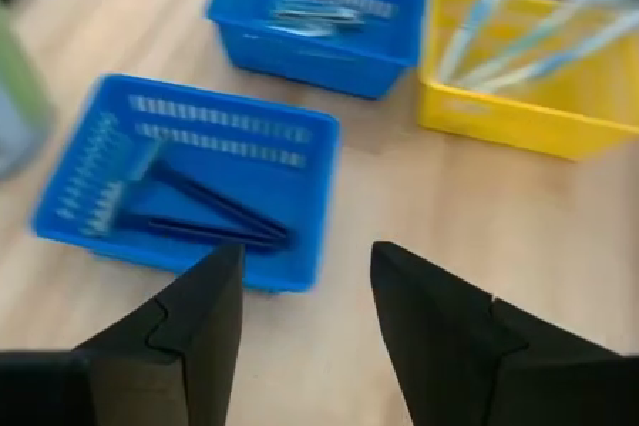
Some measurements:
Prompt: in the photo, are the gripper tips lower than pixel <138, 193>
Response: Yes

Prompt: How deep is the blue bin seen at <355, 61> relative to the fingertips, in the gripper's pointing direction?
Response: 236 mm

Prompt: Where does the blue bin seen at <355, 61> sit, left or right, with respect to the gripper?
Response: Right

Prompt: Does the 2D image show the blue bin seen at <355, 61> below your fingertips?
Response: No

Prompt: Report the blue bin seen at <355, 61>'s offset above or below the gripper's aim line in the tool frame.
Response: Up by 26 mm

